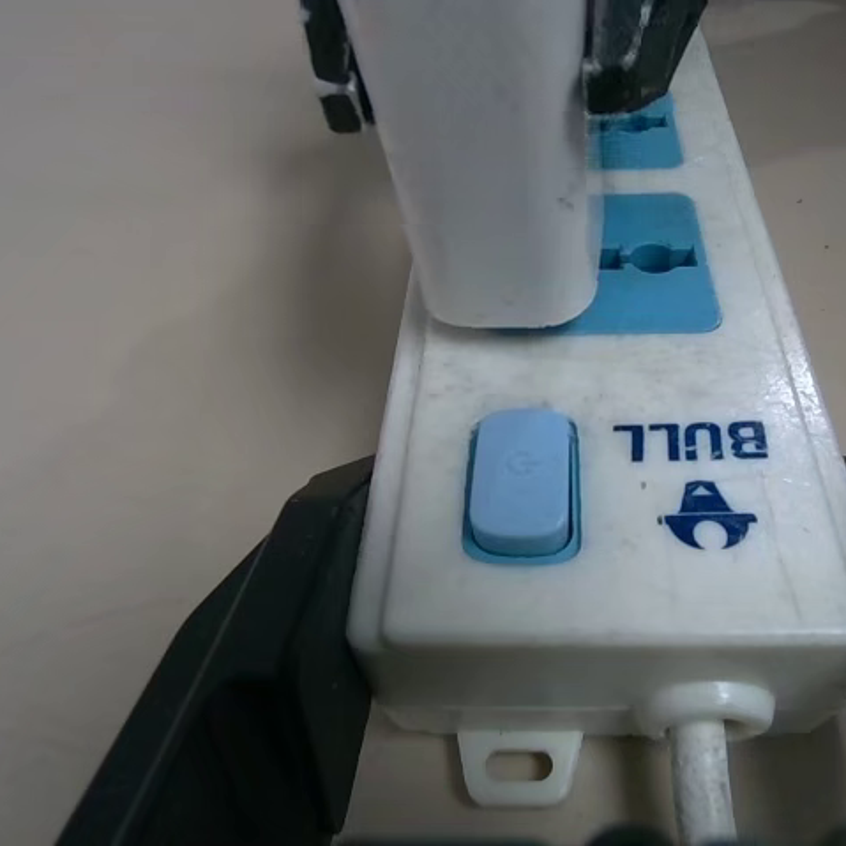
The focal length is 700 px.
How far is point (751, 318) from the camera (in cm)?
9.7
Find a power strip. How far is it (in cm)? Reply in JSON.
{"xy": [705, 405], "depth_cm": 8.7}
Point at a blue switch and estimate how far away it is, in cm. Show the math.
Location: (523, 484)
Edge pixels: (472, 483), (571, 483)
Span in pixels = 571 − 472 = 99 px
Real span ≈ 1.1 cm
Distance from the camera = focal length × real span ÷ span in pixels = 700 × 1.1 ÷ 99 = 7.8 cm
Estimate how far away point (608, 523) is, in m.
0.08
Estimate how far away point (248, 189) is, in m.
0.17
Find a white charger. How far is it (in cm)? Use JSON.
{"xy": [484, 158], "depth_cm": 7.0}
